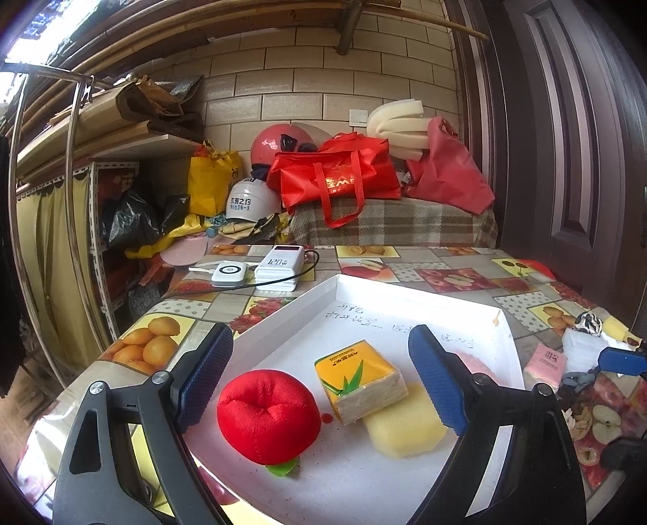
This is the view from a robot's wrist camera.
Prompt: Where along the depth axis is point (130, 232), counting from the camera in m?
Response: 0.706

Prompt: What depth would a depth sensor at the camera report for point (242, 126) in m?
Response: 0.959

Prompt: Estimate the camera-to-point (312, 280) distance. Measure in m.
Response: 0.461

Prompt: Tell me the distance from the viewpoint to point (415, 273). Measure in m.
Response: 0.492

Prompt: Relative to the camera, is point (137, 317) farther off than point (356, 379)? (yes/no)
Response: Yes.

